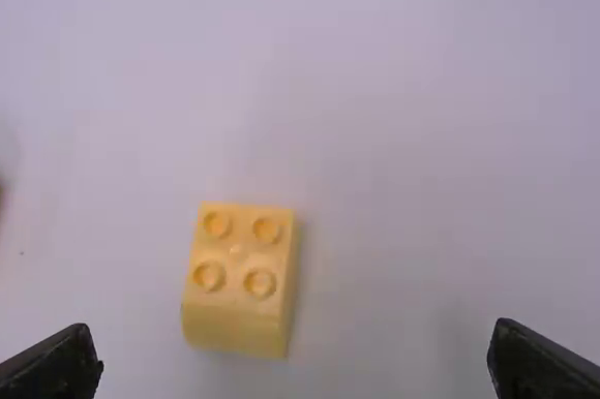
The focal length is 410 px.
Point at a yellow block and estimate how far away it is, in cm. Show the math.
Pixel: (237, 308)
Endpoints: (232, 351), (249, 206)
Size in the image = √((249 - 232)² + (351 - 206)²) = 146 px
Actual size ≈ 4.6 cm
Depth = focal length · actual size / size in the image = 410 · 4.6 / 146 = 12.9 cm
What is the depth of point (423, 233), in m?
0.137
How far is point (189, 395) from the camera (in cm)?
13.6
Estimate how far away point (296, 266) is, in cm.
13.8
